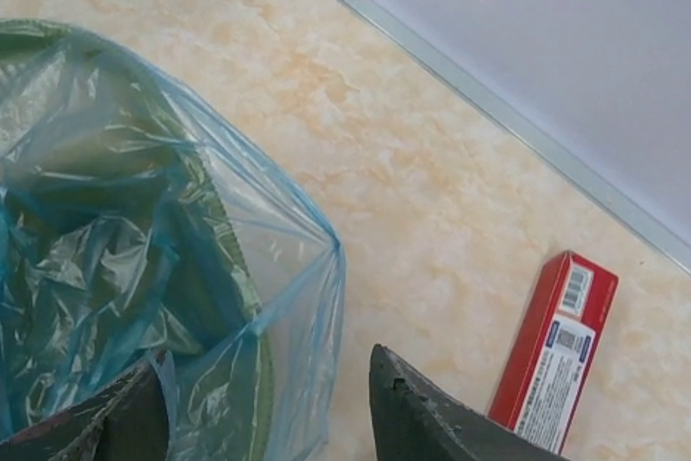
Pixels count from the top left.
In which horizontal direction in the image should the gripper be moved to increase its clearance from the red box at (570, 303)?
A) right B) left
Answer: B) left
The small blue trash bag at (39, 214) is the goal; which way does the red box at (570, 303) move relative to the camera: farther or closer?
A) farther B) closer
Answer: B) closer
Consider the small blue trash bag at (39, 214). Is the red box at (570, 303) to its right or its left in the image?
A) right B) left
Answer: A) right
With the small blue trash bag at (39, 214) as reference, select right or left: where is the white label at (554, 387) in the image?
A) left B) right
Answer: B) right
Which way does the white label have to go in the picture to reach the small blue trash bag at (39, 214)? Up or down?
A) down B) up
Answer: B) up
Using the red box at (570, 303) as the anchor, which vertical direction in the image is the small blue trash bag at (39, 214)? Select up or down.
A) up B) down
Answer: A) up
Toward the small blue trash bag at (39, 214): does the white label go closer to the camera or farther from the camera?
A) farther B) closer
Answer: B) closer
